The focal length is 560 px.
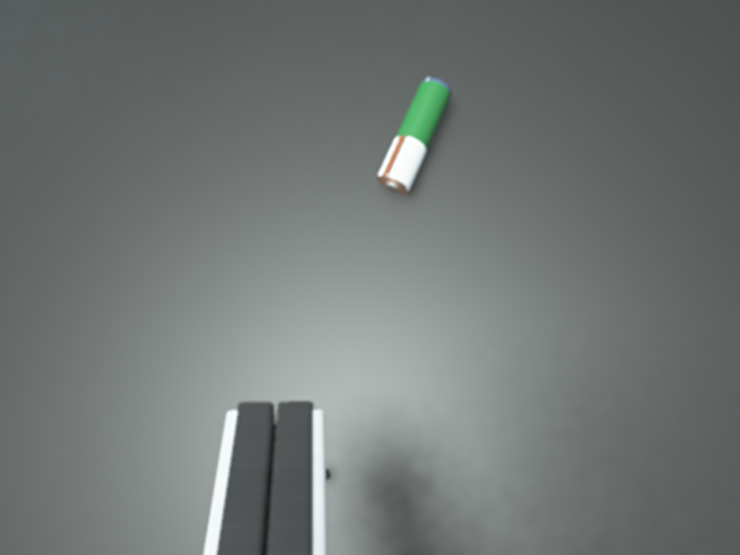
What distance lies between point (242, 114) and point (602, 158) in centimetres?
16.2

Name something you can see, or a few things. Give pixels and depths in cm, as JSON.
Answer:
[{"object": "battery", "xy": [415, 136], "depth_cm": 23.7}]

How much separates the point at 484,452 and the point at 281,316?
95mm

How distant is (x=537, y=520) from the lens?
0.20m

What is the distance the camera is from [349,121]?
0.26 metres

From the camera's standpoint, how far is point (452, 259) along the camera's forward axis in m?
0.23

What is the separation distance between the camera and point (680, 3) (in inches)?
10.12

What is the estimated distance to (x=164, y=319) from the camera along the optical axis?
24.0cm

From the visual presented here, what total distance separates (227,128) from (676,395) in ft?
0.71

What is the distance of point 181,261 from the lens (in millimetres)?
249

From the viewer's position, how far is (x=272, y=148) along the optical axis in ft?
0.86

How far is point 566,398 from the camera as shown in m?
0.21

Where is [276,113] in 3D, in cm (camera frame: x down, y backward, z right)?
(-7.9, -26.7, -4.5)

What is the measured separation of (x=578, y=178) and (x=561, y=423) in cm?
9.9

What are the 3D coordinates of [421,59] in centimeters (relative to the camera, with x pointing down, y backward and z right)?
(-10.2, -26.6, 2.4)
